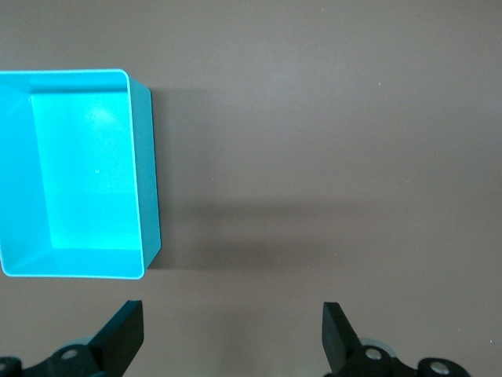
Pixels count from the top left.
<question>Specify the displacement of the fingertips to the empty bin at [149, 181], resolved along the gripper's left-right, up-down and forward-back axes.</question>
<answer>left by 16.6cm, up by 5.0cm and forward by 35.3cm</answer>
